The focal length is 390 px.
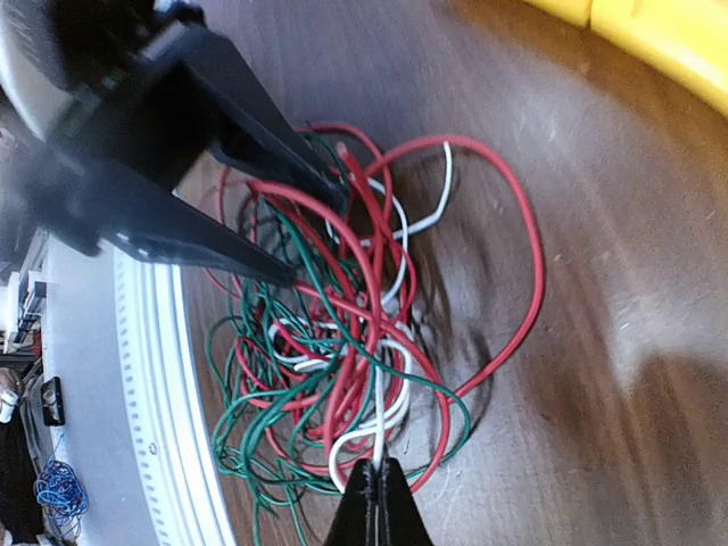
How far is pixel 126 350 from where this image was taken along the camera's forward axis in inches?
11.76

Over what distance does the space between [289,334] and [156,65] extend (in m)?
0.121

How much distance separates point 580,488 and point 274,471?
6.12 inches

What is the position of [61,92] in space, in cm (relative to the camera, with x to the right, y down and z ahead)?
(-11.0, -6.3, 9.7)

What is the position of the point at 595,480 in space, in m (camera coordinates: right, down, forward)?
(0.084, 0.078, 0.111)

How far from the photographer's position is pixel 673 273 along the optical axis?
0.350ft

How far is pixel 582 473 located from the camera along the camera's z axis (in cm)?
11.4

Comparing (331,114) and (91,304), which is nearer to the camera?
(331,114)

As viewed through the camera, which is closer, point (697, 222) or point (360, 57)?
point (697, 222)

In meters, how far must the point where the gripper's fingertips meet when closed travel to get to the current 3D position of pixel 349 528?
0.032

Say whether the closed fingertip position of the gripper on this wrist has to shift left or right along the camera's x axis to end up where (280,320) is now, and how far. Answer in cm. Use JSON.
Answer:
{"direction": "left", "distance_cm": 4.2}

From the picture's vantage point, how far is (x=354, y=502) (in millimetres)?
70

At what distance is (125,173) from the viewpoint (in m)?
0.098

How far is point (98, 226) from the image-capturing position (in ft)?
0.315

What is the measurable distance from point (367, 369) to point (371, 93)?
13.5 centimetres

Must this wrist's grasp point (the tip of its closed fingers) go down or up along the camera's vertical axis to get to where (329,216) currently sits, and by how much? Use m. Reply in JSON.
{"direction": "up", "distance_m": 0.072}

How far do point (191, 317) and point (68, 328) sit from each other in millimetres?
348

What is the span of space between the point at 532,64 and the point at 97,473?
0.568 m

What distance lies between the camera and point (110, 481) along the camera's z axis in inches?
12.58

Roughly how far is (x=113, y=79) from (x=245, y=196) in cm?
12.9

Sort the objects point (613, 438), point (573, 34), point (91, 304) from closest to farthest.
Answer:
point (613, 438) → point (573, 34) → point (91, 304)

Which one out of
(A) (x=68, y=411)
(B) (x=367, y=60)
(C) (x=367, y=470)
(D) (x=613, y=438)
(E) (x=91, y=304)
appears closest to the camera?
(C) (x=367, y=470)

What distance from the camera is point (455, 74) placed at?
0.526ft

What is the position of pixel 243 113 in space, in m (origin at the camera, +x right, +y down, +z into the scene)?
(-0.042, -0.053, 0.118)

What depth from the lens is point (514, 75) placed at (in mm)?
145

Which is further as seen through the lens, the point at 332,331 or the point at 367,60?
the point at 367,60

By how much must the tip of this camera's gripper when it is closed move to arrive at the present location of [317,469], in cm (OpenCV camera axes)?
(-2.6, 4.1, 7.6)
